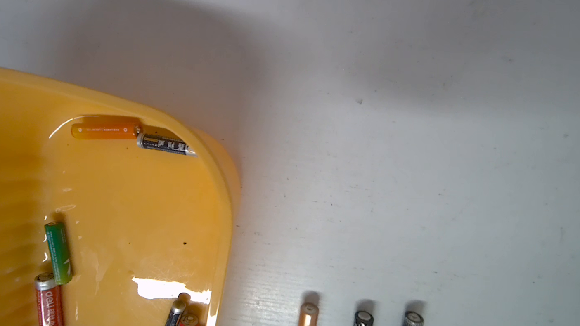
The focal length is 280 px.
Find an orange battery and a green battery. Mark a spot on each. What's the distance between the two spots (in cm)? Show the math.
Orange battery: pixel (95, 126), depth ≈ 18.2 cm
Green battery: pixel (56, 230), depth ≈ 19.8 cm
Difference in the image plane ≈ 7.6 cm
Depth difference = 19.8 − 18.2 = 1.6 cm
Straight-line distance = √(difference in the image plane² + depth difference²) = √(7.6² + 1.6²) = 7.8 cm
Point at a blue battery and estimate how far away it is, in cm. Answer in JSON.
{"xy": [414, 321], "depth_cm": 19.7}
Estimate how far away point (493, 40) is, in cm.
16.9
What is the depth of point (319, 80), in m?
0.179
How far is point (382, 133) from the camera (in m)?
0.183
